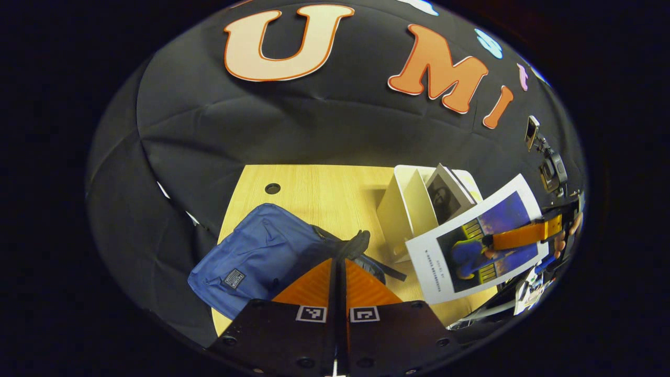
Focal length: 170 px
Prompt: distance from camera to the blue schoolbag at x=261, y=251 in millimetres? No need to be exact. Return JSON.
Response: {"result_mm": 307}

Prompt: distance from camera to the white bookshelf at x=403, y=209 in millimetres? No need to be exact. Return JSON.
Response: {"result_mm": 400}

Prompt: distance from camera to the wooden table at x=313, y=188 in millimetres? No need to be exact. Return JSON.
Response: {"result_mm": 615}

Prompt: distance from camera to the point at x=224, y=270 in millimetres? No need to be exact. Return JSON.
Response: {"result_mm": 252}

